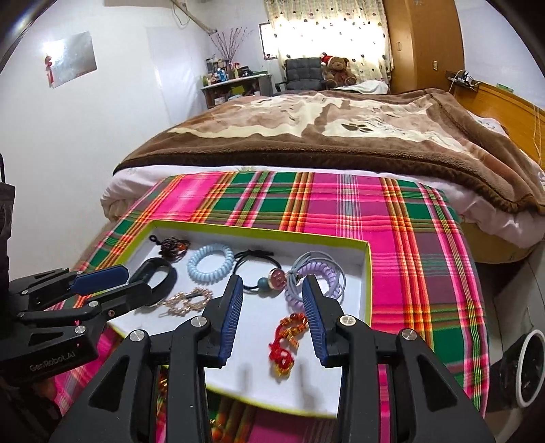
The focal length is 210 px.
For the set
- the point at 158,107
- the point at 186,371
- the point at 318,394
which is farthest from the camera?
the point at 158,107

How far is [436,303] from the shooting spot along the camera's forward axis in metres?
0.146

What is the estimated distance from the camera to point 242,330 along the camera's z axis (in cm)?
16.7

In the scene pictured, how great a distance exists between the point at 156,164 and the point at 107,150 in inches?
39.04

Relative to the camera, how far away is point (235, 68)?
1990 millimetres

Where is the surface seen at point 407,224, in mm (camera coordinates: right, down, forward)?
(172, -6, 225)

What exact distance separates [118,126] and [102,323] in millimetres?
1687

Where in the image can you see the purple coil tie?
(335,277)

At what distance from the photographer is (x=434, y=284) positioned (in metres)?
0.161

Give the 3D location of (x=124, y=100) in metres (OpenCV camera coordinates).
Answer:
(-1.137, -0.994, 1.091)

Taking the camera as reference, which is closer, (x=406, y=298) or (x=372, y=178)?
(x=406, y=298)

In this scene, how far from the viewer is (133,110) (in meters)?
1.214

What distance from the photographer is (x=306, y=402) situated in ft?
0.375

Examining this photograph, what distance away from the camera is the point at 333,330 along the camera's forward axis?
0.074 metres

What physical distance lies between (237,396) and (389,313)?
142 mm

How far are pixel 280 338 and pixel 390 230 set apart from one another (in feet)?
0.576

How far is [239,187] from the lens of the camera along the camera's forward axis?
0.346 metres

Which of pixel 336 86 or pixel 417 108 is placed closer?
pixel 417 108
